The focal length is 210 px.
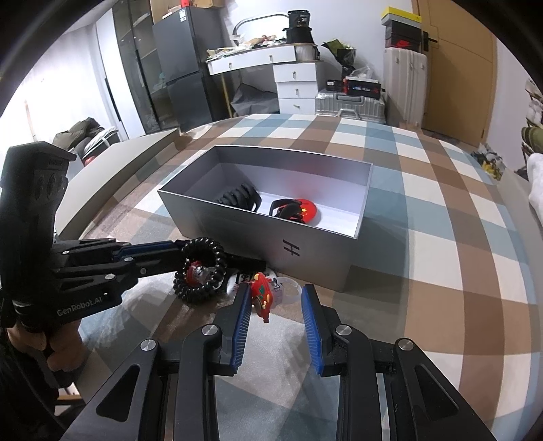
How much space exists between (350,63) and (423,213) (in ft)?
5.706

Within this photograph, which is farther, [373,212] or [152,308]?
[373,212]

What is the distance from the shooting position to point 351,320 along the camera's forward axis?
14.0 centimetres

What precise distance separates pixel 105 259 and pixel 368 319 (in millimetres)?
222

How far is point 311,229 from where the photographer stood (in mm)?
123

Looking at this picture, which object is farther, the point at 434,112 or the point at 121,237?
the point at 434,112

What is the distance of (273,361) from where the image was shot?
127 millimetres

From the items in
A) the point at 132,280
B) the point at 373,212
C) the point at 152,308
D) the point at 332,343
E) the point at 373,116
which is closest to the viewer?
the point at 332,343

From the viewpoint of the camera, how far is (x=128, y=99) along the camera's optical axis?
5.868 ft

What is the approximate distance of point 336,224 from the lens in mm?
203

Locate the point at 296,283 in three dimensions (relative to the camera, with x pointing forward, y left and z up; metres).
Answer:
(0.167, -0.015, -0.039)

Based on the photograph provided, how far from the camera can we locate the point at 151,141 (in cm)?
38.4

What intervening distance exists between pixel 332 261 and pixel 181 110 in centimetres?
232.9

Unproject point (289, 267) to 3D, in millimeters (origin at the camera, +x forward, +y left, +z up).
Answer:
(163, -9, -25)

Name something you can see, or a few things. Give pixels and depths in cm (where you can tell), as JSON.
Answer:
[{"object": "small red-and-clear trinket", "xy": [195, 273]}, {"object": "white dresser", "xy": [295, 81], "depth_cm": 128.5}, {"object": "silver suitcase", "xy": [349, 103], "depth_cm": 107.8}]

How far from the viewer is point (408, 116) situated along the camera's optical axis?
3.578 feet

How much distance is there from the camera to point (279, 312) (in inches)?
5.97
